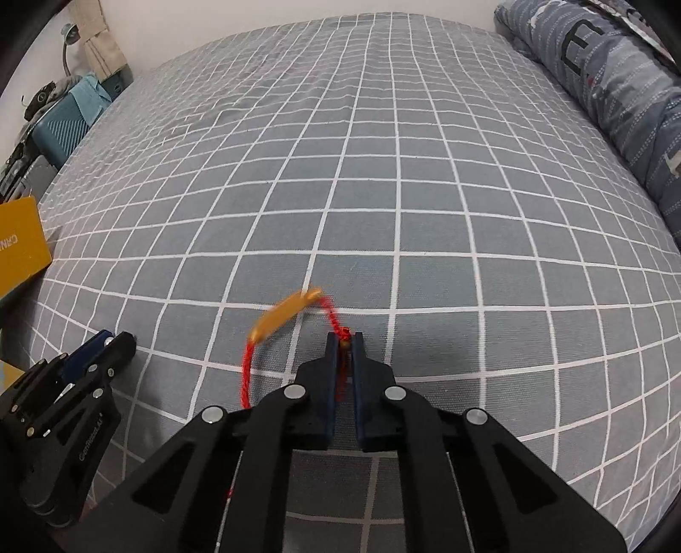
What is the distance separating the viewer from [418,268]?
0.488 ft

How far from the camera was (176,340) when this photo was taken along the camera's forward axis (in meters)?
0.134

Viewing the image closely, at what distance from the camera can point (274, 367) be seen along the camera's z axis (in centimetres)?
12.4

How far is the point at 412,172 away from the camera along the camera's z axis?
7.80 inches

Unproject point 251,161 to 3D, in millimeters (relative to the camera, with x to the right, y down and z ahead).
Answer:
(-94, -112, 224)

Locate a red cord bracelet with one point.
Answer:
(246, 369)

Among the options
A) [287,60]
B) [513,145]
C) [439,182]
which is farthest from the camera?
[287,60]

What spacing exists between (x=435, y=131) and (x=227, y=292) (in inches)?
9.80

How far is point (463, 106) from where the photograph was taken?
27.0 centimetres

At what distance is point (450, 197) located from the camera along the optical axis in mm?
180

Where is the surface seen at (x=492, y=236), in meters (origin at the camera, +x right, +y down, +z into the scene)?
(0.098, -0.027, 0.158)

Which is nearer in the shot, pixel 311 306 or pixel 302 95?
pixel 311 306

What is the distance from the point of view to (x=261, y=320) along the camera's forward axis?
13.3 centimetres

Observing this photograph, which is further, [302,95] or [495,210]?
[302,95]

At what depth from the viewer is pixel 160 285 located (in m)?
0.157

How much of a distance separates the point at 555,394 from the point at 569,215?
157 millimetres

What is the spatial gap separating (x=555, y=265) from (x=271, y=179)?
231 mm

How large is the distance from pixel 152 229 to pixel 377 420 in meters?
0.240
